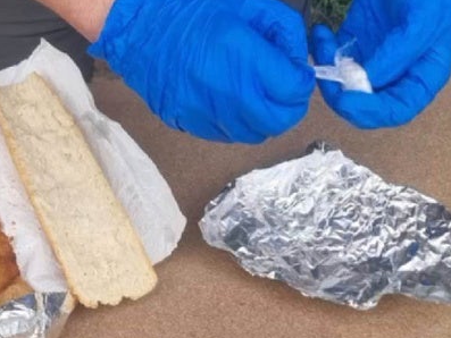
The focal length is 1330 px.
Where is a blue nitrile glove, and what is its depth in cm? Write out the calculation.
Location: (208, 56)
Edge pixels: (110, 10), (308, 99)
Size in pixels = √((308 − 110)² + (99 − 10)²) = 217 px
Physical size ≈ 13.8 cm
Depth = focal length × physical size / size in pixels = 1330 × 13.8 / 217 = 84.6 cm
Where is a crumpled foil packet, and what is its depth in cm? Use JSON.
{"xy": [343, 234], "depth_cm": 90.0}
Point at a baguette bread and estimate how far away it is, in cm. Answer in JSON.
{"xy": [72, 195], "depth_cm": 91.6}
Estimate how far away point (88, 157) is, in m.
0.94
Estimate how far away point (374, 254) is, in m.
0.89
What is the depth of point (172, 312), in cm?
88.9
